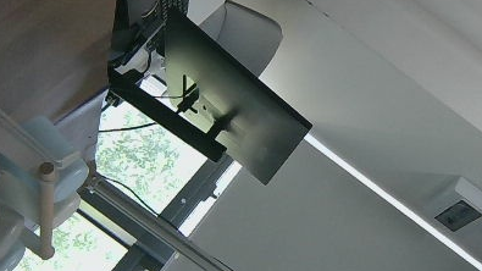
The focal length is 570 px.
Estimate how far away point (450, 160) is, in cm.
256.1
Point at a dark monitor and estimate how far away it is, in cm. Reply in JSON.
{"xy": [234, 106], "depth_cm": 108.0}
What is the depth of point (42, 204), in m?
0.593
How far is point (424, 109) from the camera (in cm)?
243.4
